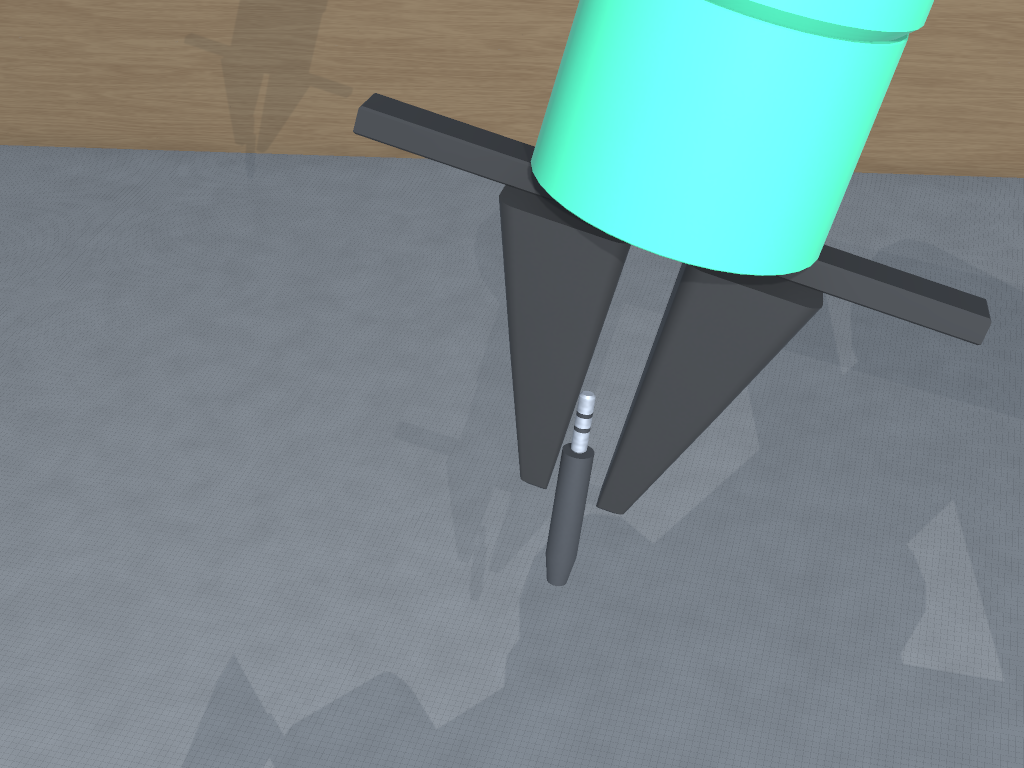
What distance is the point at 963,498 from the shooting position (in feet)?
7.420

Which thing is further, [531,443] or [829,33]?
[531,443]

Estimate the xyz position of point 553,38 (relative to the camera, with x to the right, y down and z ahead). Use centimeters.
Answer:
(8.1, -67.0, 301.7)

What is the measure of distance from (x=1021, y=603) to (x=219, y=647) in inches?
41.99

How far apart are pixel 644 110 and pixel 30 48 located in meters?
3.110

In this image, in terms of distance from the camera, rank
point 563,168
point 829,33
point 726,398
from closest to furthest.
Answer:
1. point 829,33
2. point 563,168
3. point 726,398

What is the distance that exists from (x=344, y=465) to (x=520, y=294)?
81.32 inches

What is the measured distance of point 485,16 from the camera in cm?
300.6

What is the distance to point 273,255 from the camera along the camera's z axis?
2.880 metres

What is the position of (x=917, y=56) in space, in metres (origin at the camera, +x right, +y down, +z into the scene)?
(0.772, -0.623, 2.958)

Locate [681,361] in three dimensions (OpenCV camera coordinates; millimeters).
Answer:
(34, -4, 309)

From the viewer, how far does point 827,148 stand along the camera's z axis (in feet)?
0.908

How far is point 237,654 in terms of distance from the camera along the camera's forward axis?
6.650 ft

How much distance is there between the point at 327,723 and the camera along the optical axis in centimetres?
192.5

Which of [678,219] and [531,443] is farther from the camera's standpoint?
[531,443]

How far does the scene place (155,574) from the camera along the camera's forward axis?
2158 millimetres

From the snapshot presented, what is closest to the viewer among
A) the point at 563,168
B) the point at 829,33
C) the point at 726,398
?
the point at 829,33

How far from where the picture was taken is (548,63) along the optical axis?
119.97 inches

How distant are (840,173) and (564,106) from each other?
0.052m

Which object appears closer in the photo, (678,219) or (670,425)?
(678,219)

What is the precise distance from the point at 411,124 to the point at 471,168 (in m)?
0.015

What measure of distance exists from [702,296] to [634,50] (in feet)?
0.172

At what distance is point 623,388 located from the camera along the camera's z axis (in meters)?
2.507
